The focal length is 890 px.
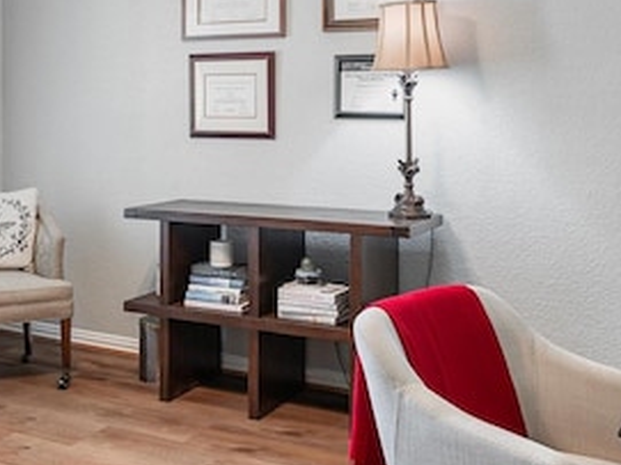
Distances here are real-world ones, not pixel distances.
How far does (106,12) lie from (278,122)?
1147mm

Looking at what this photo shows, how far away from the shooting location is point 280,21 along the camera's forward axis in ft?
13.1

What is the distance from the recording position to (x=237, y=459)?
10.9 ft

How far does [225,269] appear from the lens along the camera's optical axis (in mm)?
3845

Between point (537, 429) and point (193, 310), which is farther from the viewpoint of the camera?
point (193, 310)

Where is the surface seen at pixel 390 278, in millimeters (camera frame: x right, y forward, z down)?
(327, 3813, 184)

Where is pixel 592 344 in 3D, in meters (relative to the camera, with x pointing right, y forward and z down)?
(1.06, 3.58, 0.42)

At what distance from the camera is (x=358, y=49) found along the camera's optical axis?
3873 millimetres

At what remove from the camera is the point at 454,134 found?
12.2ft

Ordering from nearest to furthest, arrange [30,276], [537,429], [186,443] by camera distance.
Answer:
[537,429] → [186,443] → [30,276]

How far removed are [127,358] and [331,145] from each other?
1.52 m

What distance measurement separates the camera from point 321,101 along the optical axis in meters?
3.97

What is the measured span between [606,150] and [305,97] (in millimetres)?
1277

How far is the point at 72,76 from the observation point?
4.55 m

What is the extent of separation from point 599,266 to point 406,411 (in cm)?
183

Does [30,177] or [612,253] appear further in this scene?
[30,177]

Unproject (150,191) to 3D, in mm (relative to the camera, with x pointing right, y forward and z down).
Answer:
(-808, 4418, -208)

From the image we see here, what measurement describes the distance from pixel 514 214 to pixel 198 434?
1522 millimetres

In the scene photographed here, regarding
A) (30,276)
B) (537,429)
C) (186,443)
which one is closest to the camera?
(537,429)

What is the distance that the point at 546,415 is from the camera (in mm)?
2395

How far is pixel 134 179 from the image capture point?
4450 millimetres

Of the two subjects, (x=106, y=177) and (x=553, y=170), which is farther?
(x=106, y=177)
